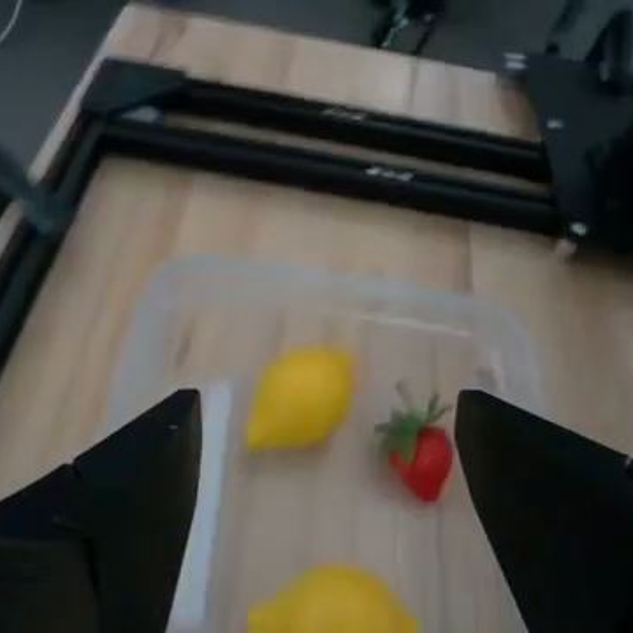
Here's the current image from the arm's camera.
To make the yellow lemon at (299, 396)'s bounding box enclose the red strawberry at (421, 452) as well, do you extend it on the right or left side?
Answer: Right.
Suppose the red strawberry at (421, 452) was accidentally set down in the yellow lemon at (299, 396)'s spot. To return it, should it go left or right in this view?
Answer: Right.
